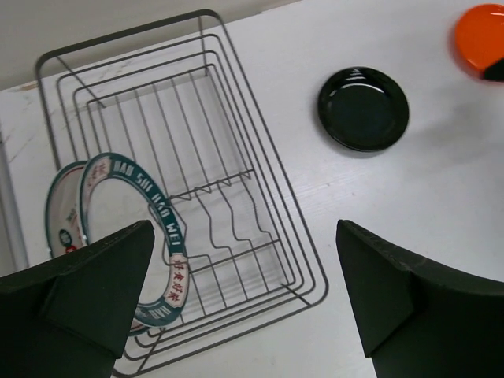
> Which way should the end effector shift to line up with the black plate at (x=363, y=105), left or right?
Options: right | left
right
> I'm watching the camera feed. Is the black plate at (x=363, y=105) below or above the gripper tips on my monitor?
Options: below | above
above
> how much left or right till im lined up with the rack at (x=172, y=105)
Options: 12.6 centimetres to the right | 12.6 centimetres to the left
12.6 centimetres to the left
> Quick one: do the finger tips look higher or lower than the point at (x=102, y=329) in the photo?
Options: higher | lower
higher
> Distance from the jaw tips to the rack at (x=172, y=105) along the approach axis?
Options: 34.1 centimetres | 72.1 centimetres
34.1 centimetres
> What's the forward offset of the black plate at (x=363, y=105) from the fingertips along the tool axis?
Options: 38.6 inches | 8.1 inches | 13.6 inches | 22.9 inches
13.6 inches
